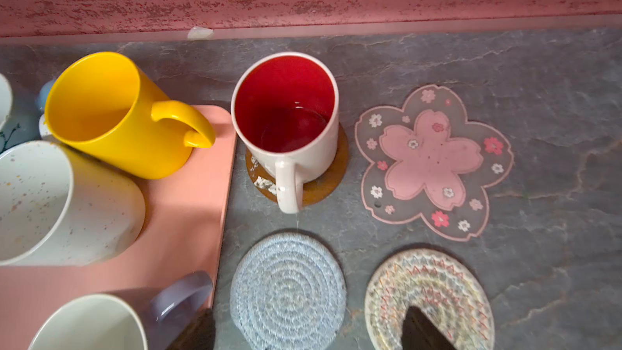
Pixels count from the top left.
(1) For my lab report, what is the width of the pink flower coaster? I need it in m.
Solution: 0.148 m.
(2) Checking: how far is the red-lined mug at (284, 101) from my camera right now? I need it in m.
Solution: 0.265 m.
